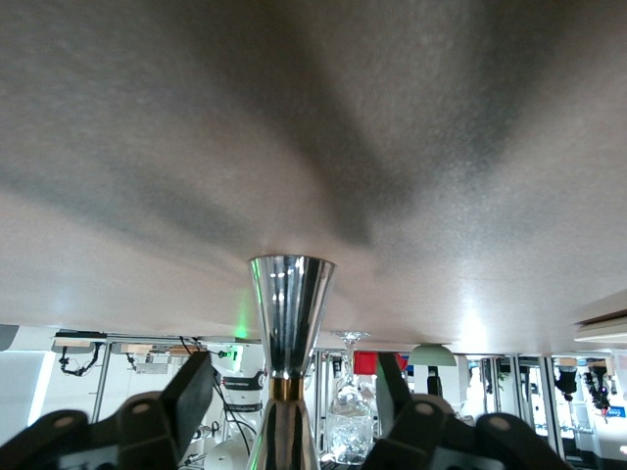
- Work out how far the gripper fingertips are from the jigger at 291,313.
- 3.1 cm
